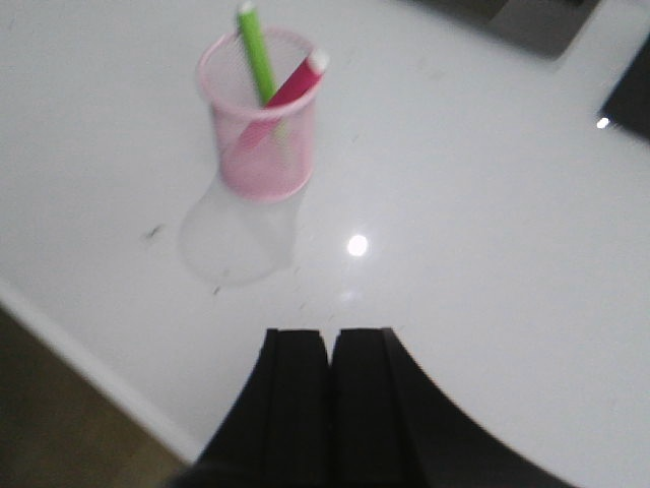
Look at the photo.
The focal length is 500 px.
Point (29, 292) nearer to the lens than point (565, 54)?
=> Yes.
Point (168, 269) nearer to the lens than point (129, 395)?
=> No.
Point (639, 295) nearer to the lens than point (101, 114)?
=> Yes.
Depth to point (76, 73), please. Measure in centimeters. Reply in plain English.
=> The depth of point (76, 73) is 50.3cm.
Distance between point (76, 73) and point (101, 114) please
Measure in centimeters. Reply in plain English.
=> Taking depth into account, point (76, 73) and point (101, 114) are 6.7cm apart.
